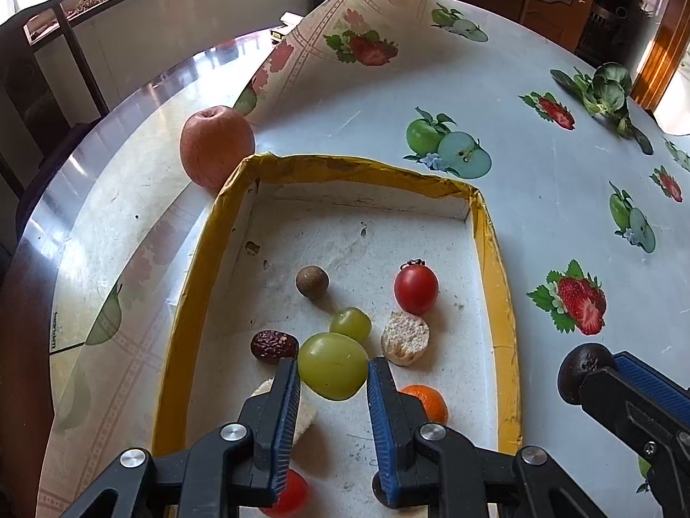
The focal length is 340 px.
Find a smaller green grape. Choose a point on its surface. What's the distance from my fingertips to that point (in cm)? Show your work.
Where the fingertips would meet: pixel (331, 368), depth ≈ 13.1 cm
Smaller green grape: pixel (350, 322), depth ≈ 20.3 cm
Ahead = object depth - fingertip depth = 20.3 - 13.1 = 7.2 cm
Right of the fingertips ≈ 1.1 cm
Down from the fingertips ≈ -0.9 cm
Distance = √(ahead² + right² + down²) = √(7.2² + 1.1² + (-0.9)²) = 7.3 cm
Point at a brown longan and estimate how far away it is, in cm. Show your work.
Position in the image: (312, 281)
Edges: (300, 270), (324, 294)
Size in the image = √((324 - 300)² + (294 - 270)²) = 34 px
True size ≈ 2.2 cm
Depth = focal length · true size / size in the image = 340 · 2.2 / 34 = 22.0 cm
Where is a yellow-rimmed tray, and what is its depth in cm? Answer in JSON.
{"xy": [506, 305], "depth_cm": 19.2}
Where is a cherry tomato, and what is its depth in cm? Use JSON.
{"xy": [416, 289], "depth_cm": 21.2}
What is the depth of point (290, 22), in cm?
53.2
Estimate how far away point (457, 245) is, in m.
0.258
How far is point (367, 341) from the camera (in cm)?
21.8
